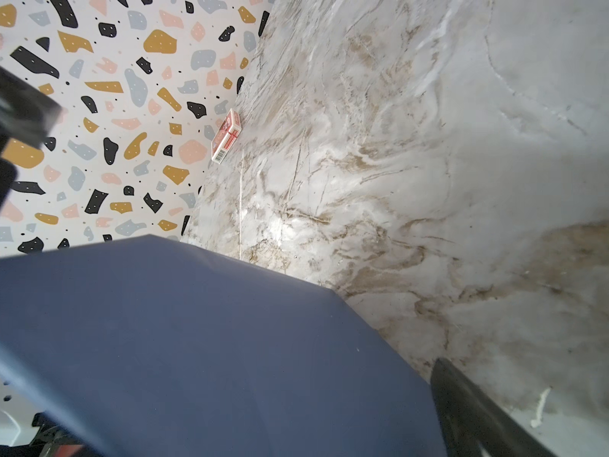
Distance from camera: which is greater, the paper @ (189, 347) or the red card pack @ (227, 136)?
The red card pack
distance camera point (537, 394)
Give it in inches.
Around 4.6 inches
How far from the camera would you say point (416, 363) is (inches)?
Around 6.3 inches
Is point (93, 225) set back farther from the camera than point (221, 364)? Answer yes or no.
Yes
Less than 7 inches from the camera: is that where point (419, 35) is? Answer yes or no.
No
